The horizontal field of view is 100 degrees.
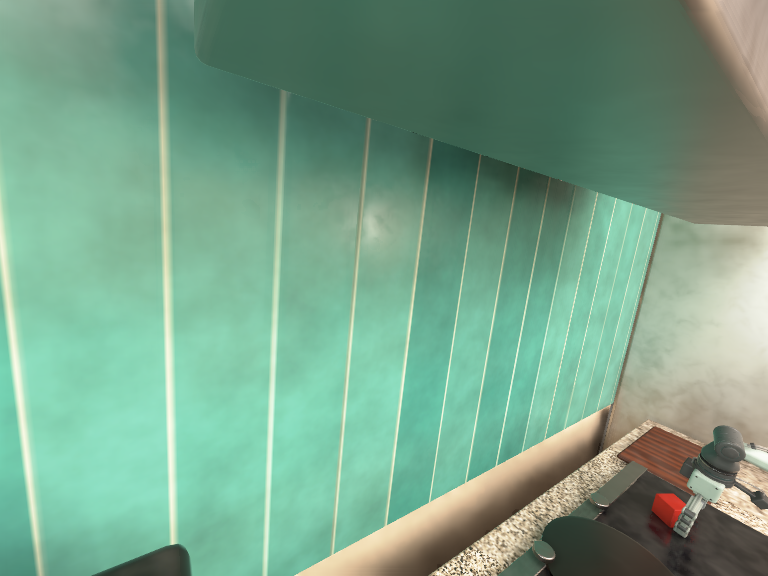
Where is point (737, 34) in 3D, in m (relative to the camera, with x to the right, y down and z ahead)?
(0.129, -0.092, 0.118)

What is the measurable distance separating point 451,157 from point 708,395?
4.417 feet

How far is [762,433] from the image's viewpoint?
3.495 ft

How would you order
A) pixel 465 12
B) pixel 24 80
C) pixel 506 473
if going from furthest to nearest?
pixel 506 473 > pixel 24 80 > pixel 465 12

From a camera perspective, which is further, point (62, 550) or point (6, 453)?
point (62, 550)

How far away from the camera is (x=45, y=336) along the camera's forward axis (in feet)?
1.114

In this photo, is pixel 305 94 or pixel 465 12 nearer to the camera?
pixel 465 12

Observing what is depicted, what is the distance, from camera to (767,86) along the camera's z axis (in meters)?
0.156

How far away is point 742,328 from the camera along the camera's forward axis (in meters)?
1.096

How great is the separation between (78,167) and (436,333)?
58.7cm

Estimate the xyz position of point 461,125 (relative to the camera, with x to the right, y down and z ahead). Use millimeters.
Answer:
(54, -114, 227)

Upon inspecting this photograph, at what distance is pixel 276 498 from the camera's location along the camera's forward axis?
0.541 metres

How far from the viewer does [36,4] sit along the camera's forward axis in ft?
0.953

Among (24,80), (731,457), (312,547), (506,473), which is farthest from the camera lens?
(506,473)

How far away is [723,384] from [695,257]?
45.6 cm

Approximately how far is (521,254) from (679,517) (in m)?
0.700

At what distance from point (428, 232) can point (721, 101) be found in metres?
0.459

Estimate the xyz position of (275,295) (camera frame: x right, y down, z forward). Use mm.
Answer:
(-157, 11, 468)

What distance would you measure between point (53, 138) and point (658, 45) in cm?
46.6

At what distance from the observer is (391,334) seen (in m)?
0.608

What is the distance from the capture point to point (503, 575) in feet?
2.046

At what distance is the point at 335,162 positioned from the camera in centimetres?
47.7

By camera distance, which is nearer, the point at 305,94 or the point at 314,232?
the point at 305,94
